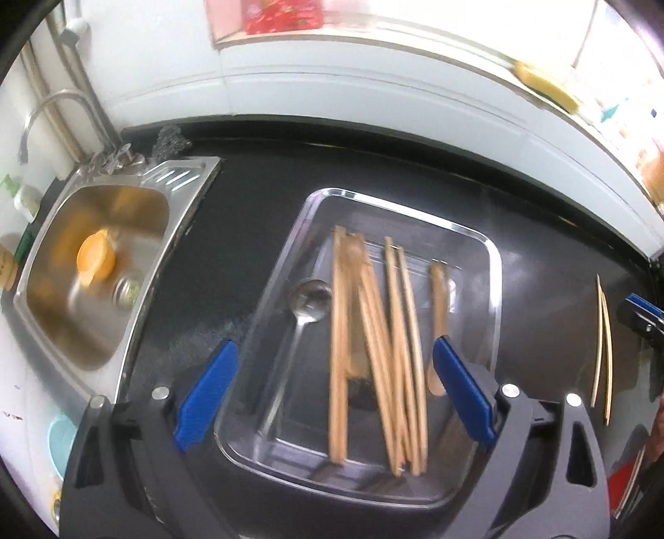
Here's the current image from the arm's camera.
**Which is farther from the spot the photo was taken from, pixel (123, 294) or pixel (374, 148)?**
The farther one is pixel (374, 148).

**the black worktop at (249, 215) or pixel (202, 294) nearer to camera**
Pixel (202, 294) is closer to the camera.

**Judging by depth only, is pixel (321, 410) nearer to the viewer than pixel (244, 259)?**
Yes

